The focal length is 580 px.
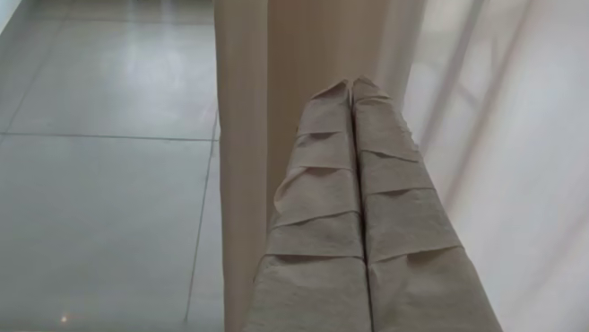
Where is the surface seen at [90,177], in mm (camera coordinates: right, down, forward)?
(-533, 29, 1504)

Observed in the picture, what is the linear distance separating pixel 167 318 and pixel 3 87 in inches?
36.96

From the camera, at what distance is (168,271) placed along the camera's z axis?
1.344 meters

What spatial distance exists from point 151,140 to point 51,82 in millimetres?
408

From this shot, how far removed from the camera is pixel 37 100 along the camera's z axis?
1.681 m

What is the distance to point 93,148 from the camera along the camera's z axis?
1.567 m

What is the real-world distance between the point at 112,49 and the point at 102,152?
0.429 m

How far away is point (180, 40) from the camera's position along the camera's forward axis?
186.5 centimetres

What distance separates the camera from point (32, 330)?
4.068ft

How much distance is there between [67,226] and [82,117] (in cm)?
37.1

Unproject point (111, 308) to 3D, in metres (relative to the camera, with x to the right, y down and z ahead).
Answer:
(-0.401, 0.310, 1.280)

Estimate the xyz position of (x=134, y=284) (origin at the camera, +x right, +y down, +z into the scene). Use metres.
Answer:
(-0.361, 0.267, 1.317)

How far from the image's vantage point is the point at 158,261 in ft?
4.448

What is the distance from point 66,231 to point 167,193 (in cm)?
25.3

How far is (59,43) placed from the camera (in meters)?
1.841

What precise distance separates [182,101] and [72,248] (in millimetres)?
535

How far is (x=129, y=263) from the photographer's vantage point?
1353 mm

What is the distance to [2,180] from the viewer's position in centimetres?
149.0
